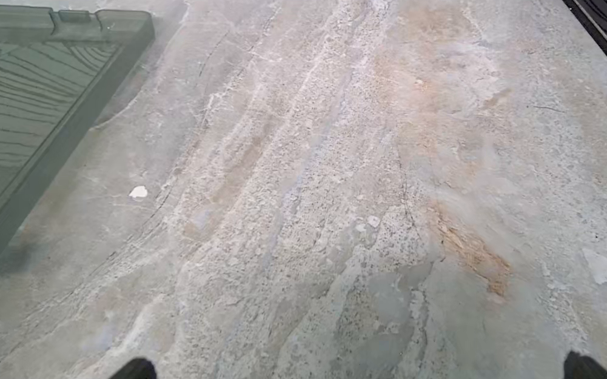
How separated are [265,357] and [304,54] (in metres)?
0.186

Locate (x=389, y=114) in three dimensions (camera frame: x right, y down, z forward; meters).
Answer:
(0.054, -0.044, 0.248)

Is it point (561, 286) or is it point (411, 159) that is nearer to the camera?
point (561, 286)

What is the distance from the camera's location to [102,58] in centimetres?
28.5

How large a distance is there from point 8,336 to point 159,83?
0.149 m

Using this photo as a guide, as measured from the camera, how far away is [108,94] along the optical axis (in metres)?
0.264

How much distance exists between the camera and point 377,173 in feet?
0.735

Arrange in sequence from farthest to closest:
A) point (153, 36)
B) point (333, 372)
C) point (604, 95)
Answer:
point (153, 36) → point (604, 95) → point (333, 372)

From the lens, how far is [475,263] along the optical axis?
192 mm

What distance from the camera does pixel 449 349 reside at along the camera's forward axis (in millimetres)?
172

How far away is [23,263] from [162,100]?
10.8 cm

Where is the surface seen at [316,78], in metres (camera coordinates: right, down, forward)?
(0.011, -0.070, 0.269)

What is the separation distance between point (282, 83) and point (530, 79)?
0.549 feet

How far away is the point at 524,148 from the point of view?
226 mm

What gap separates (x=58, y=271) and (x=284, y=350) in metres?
0.110

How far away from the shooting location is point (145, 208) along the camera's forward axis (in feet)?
0.727

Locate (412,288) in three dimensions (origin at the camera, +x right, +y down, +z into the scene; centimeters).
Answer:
(5.1, 4.2, 18.7)

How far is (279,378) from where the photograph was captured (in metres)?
0.173

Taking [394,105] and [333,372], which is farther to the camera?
[394,105]

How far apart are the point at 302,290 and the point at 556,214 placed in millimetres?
135

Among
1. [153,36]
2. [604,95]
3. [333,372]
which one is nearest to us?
[333,372]

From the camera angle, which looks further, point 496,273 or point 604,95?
point 604,95

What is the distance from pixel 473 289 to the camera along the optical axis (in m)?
0.185
